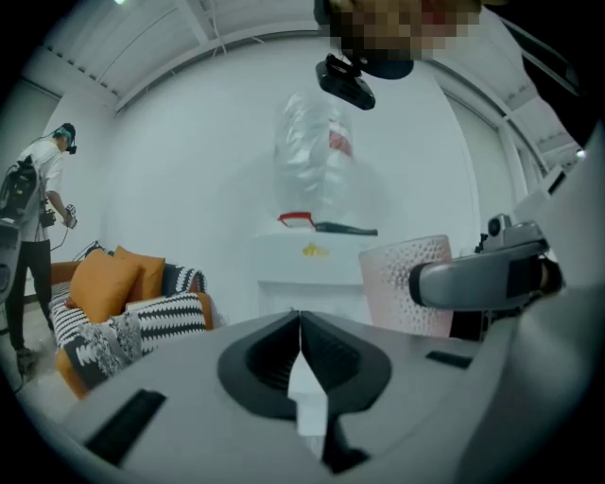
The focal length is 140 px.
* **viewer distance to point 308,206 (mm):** 328
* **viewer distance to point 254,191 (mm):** 613
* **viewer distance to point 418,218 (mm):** 562
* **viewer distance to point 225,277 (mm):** 625
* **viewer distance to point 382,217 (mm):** 572
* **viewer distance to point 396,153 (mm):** 569
